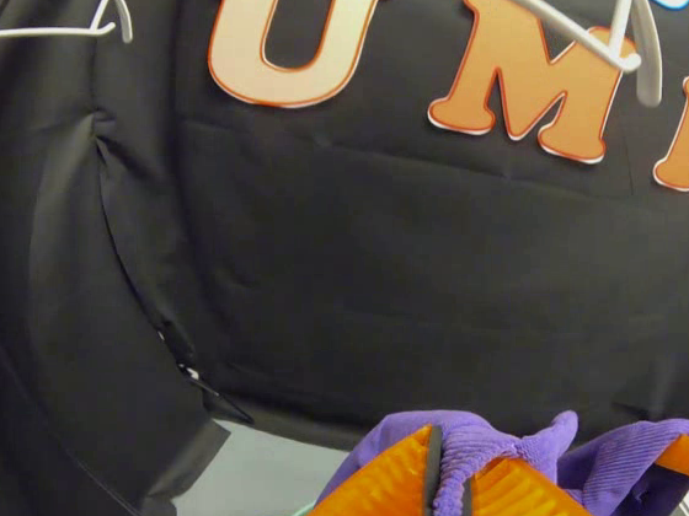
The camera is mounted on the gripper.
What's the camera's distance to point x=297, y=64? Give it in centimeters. 62.5 cm
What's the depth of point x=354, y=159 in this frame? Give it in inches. 27.2 in
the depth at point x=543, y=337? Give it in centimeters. 76.4 cm
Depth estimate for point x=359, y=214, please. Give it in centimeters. 73.7 cm
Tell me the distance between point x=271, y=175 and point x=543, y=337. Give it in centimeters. 68.8 cm
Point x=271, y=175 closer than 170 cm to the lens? yes
